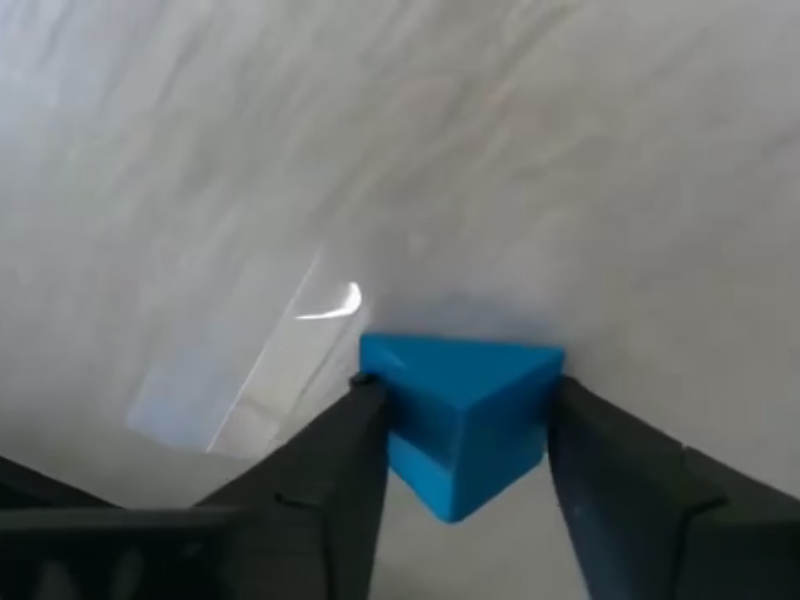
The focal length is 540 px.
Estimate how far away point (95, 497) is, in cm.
14.5
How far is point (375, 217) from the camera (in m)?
0.098
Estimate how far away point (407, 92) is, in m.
0.086
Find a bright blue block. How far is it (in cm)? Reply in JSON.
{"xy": [472, 389], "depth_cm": 9.5}
